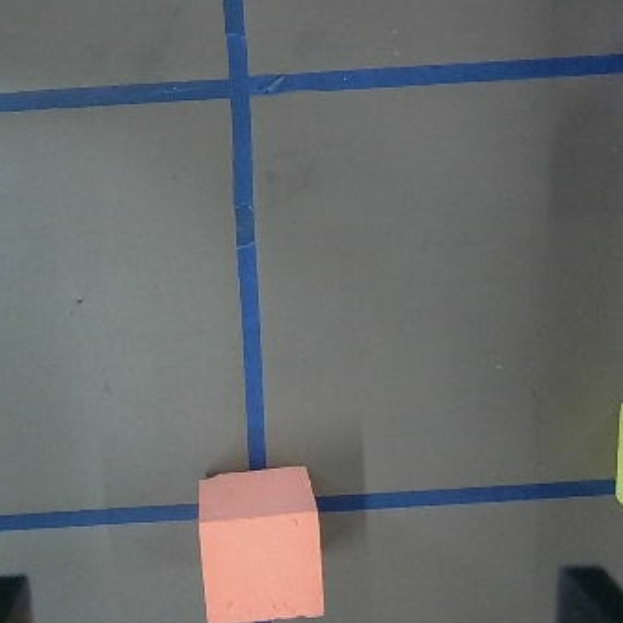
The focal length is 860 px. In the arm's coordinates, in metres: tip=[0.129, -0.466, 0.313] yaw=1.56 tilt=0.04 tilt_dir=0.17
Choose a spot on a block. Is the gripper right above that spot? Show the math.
Block: at (261, 521)
Going straight down, the gripper lands at: (244, 300)
Error right in the image ≈ 0.004 m
Error up in the image ≈ -0.102 m
Image right, in the arm's axes = (cos(yaw), sin(yaw)) = (cos(1.56), sin(1.56)) = (0.011, 1.000)
Image up, in the arm's axes = (-sin(yaw), cos(yaw)) = (-1.000, 0.011)
Move = error right × image right + error up × image up = 0.004 × (0.011, 1.000) + (-0.102) × (-1.000, 0.011) = (0.102, 0.003) m
New position = tip + move = (0.129, -0.466) + (0.102, 0.003) = (0.231, -0.463) m
Length of the move = √(0.102² + 0.003²) = 0.102 m
Lined up (within 0.02 m)? 0.102 ≥ 0.02, so no
